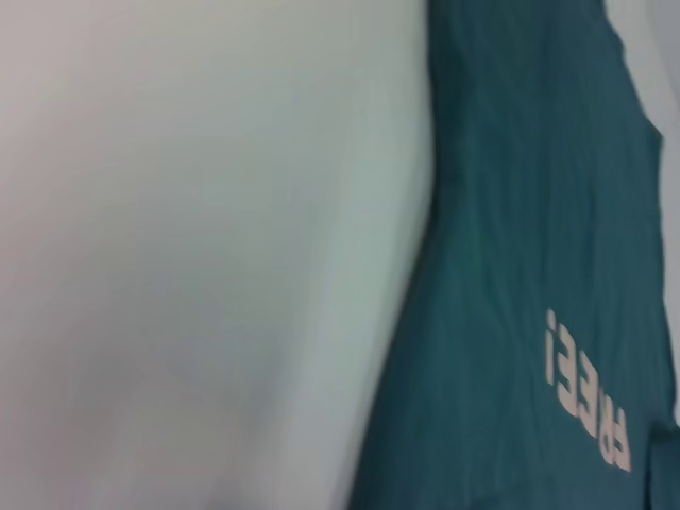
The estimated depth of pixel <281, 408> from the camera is 19.4 cm.
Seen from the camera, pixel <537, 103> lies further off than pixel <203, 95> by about 27.5 cm.
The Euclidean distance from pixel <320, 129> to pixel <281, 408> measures 10.3 cm.
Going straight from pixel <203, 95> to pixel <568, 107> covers 42.0 cm.
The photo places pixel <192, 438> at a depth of 16.6 cm.
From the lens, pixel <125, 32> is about 17.1 cm away.
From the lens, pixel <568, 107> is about 53.3 cm away.
